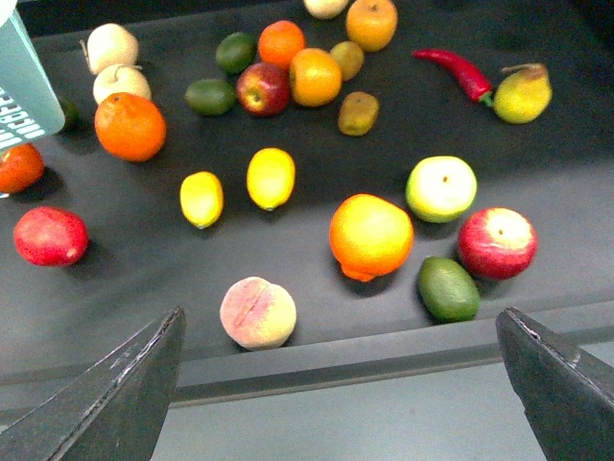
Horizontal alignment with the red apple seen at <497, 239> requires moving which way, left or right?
Right
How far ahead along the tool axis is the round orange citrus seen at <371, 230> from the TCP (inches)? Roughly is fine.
About 11 in
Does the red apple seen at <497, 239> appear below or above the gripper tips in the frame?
Above
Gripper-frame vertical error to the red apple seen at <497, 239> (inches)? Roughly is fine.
6 in down
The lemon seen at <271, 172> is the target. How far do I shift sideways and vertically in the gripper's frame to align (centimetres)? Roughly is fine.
6 cm left, 11 cm down
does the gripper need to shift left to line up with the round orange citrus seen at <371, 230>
Nope
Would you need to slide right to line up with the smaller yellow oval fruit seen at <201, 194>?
Nope
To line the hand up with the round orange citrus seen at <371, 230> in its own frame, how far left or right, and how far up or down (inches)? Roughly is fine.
2 in right, 5 in down
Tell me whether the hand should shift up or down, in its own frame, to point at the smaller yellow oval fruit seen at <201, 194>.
Down
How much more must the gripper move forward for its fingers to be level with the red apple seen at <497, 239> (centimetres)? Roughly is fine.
About 29 cm
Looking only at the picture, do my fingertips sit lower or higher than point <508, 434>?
Higher
